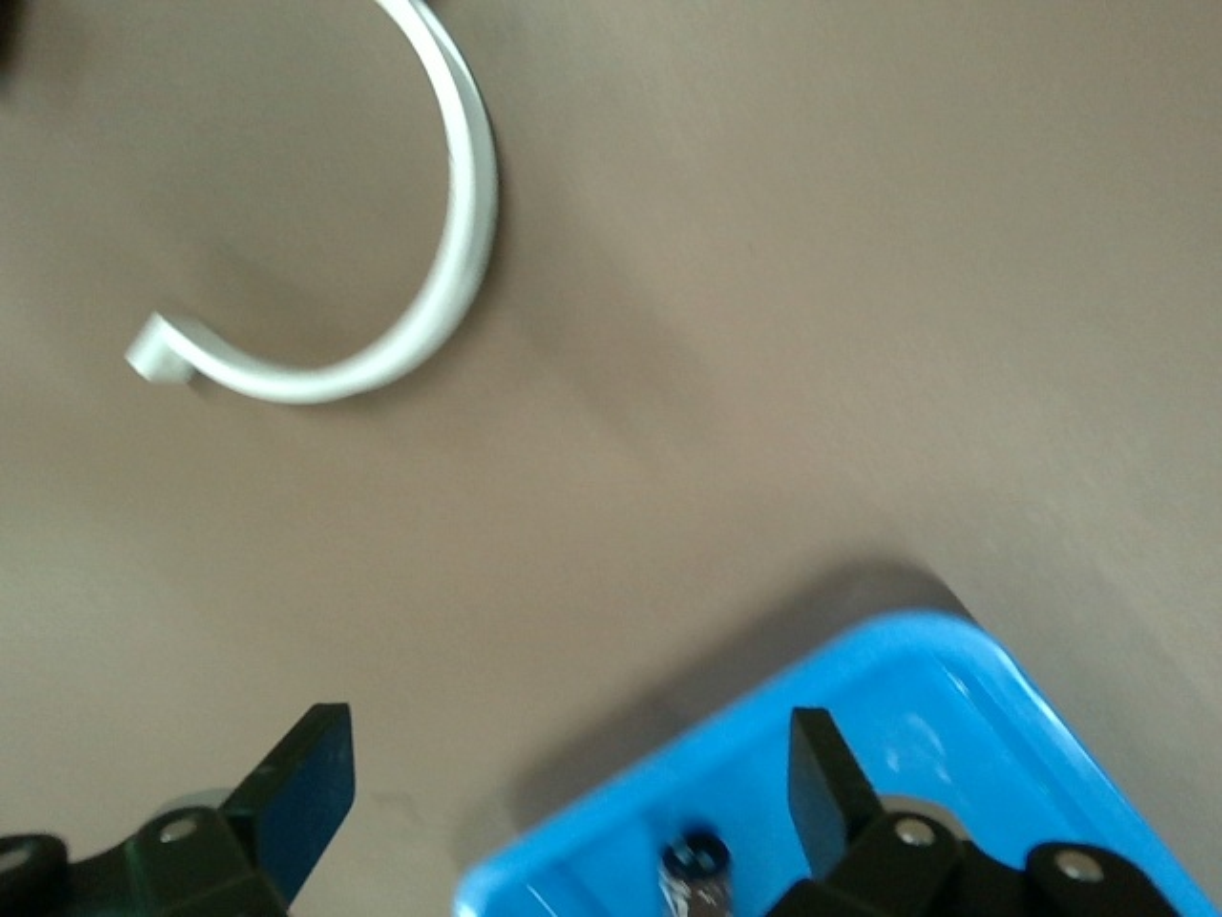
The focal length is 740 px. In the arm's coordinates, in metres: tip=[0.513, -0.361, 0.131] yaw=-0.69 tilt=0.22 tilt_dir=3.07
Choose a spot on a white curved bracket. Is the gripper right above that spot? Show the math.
White curved bracket: at (176, 348)
Spot straight below the gripper: (653, 548)
Gap right in the picture ≈ -0.187 m
Gap up in the picture ≈ 0.083 m
Picture right, in the arm's axes = (cos(yaw), sin(yaw)) = (cos(-0.69), sin(-0.69)) = (0.771, -0.637)
Picture up, in the arm's axes = (-sin(yaw), cos(yaw)) = (0.637, 0.771)
Move = gap right × picture right + gap up × picture up = -0.187 × (0.771, -0.637) + 0.083 × (0.637, 0.771) = (-0.091, 0.183) m
Goal = tip + move = (0.513, -0.361) + (-0.091, 0.183) = (0.422, -0.178) m
Length of the move = √((-0.091)² + 0.183²) = 0.204 m
Lined up (within 0.02 m)? 0.204 ≥ 0.02, so no
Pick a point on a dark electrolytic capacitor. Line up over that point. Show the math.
Dark electrolytic capacitor: at (697, 858)
Spot straight below the gripper: (653, 548)
Gap right in the picture ≈ 0.018 m
Gap up in the picture ≈ -0.134 m
Picture right, in the arm's axes = (cos(yaw), sin(yaw)) = (cos(-0.69), sin(-0.69)) = (0.771, -0.637)
Picture up, in the arm's axes = (-sin(yaw), cos(yaw)) = (0.637, 0.771)
Move = gap right × picture right + gap up × picture up = 0.018 × (0.771, -0.637) + (-0.134) × (0.637, 0.771) = (-0.071, -0.115) m
Goal = tip + move = (0.513, -0.361) + (-0.071, -0.115) = (0.442, -0.476) m
Length of the move = √((-0.071)² + (-0.115)²) = 0.135 m
Lined up to begin with (within 0.02 m)? 0.135 ≥ 0.02, so no
